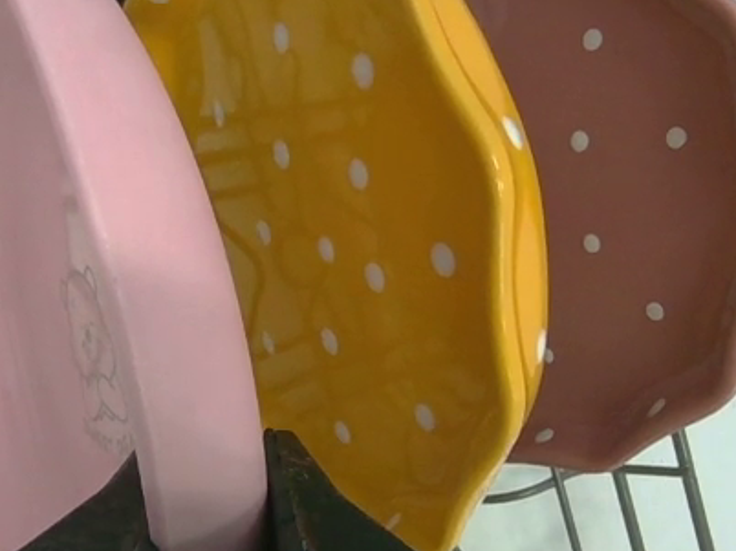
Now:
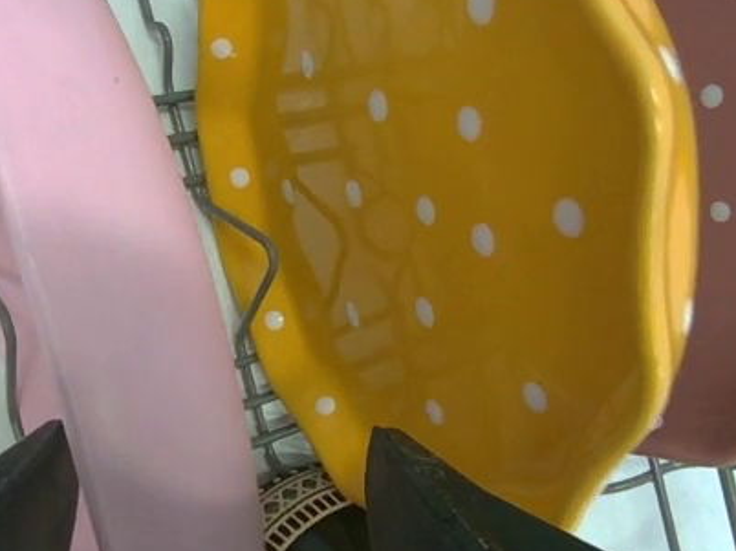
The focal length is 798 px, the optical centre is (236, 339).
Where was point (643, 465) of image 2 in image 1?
[546, 474]
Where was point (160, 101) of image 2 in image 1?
hidden
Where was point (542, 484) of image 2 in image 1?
[432, 495]
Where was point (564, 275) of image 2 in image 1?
[440, 310]
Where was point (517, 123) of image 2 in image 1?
[397, 175]
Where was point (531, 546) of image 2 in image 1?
on the gripper
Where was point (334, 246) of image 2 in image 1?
[249, 279]
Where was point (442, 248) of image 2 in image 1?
[341, 283]
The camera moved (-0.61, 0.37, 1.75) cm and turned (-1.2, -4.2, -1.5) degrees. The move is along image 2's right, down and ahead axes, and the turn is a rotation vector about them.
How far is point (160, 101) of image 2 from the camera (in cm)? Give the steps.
Match in image 1: hidden, so can't triangulate
Estimated depth: about 28.8 cm
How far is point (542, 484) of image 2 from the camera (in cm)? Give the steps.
Match in image 1: (432, 495)
Lens distortion: small
With the camera's turn undone = (432, 495) rotated by (1.2, 4.2, 1.5) degrees = (490, 487)
Disparity in x = 490 - 542 = -52 px
Pixels from centre = 490 - 236 = 254 px
Depth = (focal length * move right - pixels from centre * move ahead) / disparity = (798 * (-0.61) - 254 * 1.75) / (-52) = (-486.78 - 444.5) / (-52) = -931.28 / (-52) = 17.9 cm
